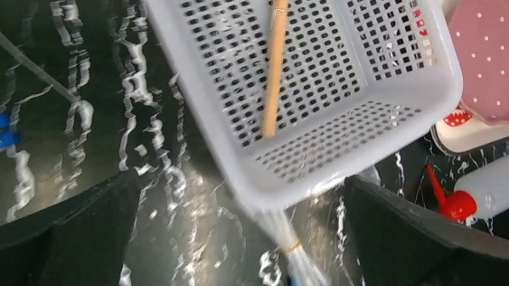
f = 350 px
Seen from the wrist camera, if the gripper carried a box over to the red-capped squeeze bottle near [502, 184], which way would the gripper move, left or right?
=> right
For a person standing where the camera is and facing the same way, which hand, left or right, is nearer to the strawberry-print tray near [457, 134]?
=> right
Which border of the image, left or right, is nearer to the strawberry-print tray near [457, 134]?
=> right
